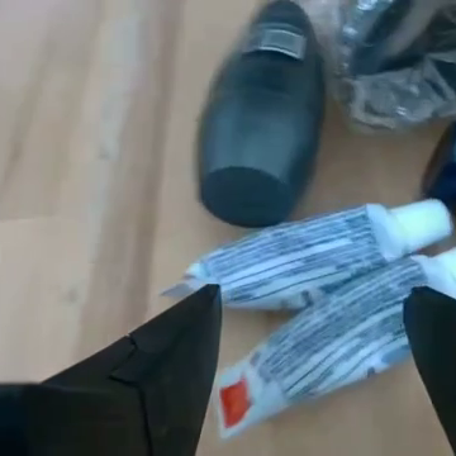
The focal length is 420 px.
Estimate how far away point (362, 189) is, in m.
0.17
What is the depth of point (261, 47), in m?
0.15
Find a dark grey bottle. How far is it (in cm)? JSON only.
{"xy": [260, 114], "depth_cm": 13.4}
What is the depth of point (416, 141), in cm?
17.2
